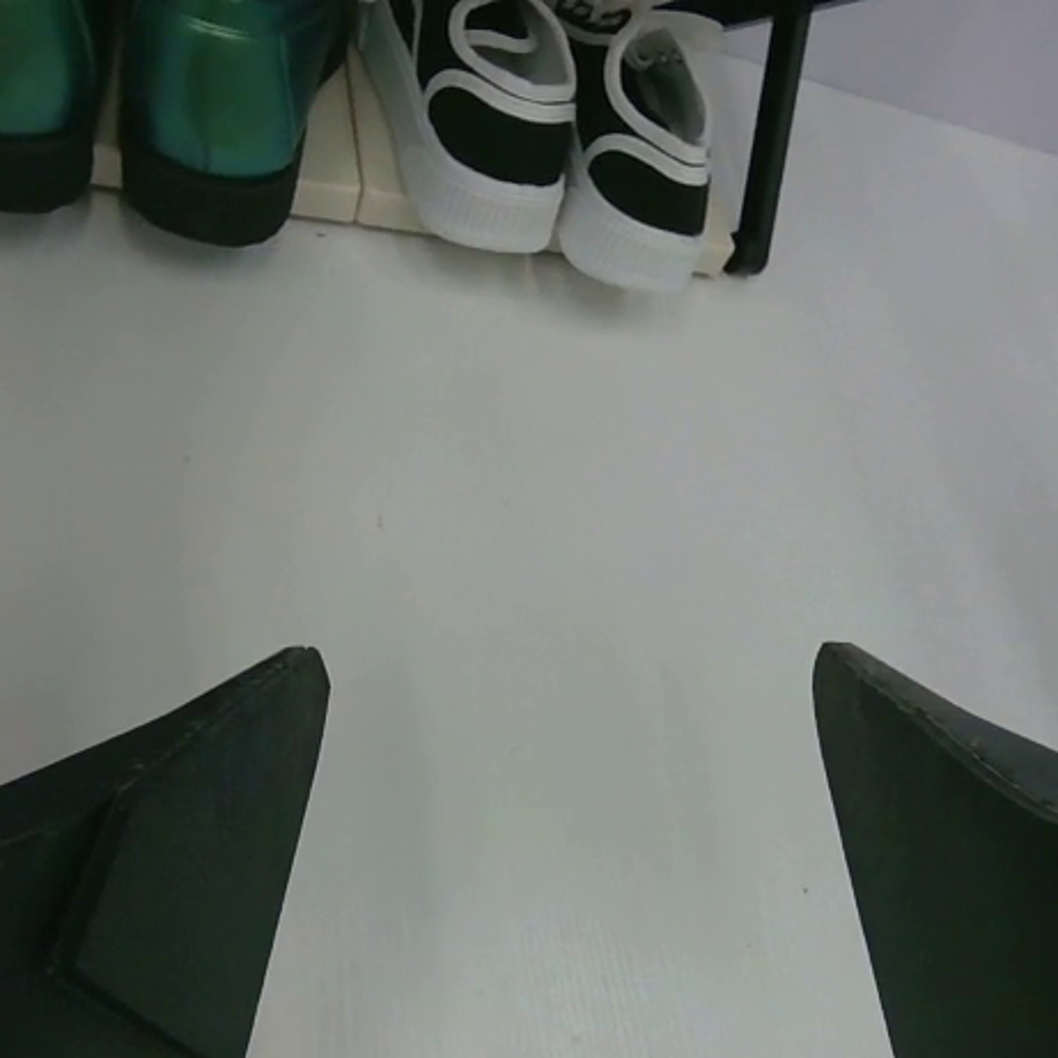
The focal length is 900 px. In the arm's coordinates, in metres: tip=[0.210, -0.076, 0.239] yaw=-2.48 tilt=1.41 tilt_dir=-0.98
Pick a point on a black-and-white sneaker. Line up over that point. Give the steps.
Black-and-white sneaker: pixel (473, 74)
Where the gripper would land: (337, 887)
Offset right in the image: about -0.001 m
Offset up in the image: about 0.330 m
Image right, in the arm's axes = (cos(yaw), sin(yaw)) = (cos(-2.48), sin(-2.48)) = (-0.789, -0.614)
Image up, in the arm's axes = (-sin(yaw), cos(yaw)) = (0.614, -0.789)
Move = offset right * image right + offset up * image up = -0.001 * (-0.789, -0.614) + 0.330 * (0.614, -0.789) = (0.203, -0.260) m
Target = tip + move = (0.210, -0.076) + (0.203, -0.260) = (0.413, -0.336) m
Length of the move = sqrt(0.203^2 + (-0.260)^2) = 0.330 m
Lined up before moving (within 0.02 m)? 0.330 >= 0.02, so no
